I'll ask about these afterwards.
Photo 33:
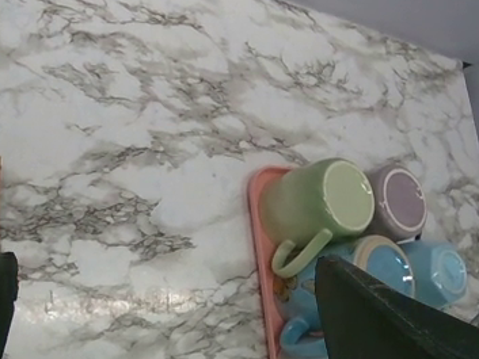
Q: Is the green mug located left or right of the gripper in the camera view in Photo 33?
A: right
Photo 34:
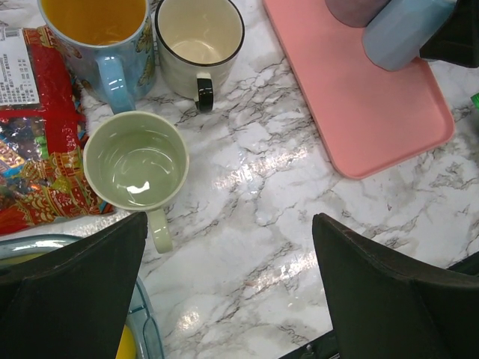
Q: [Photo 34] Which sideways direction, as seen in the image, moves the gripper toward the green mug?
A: left
